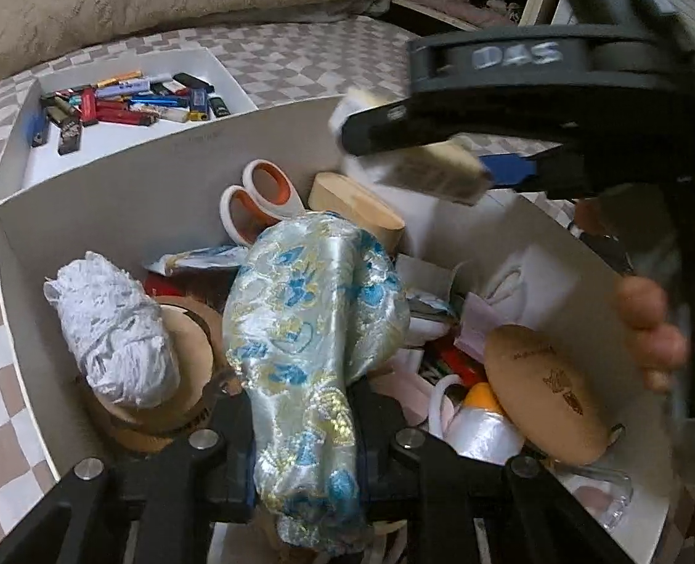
**What's the distance to the big white box at (19,292) from the camera position?
(a) 12 cm
(b) 7 cm**
a

**Quick one: depth of the surface at (34,161)?
(a) 30 cm
(b) 12 cm
(c) 19 cm
(d) 8 cm**
a

**Based on this photo, what's the distance between the surface at (34,161) and the big white box at (19,292)?
(a) 21 cm
(b) 30 cm
(c) 11 cm
(d) 15 cm**
b

**Which one is more distant from the lens: the surface at (463,393) or the surface at (61,274)?
(a) the surface at (61,274)
(b) the surface at (463,393)**
b

**is the surface at (343,84) behind the surface at (56,370) depth-wise
(a) Yes
(b) No**
a

**Nearer to camera: the surface at (278,31), or the surface at (508,484)?
(a) the surface at (508,484)
(b) the surface at (278,31)**
a

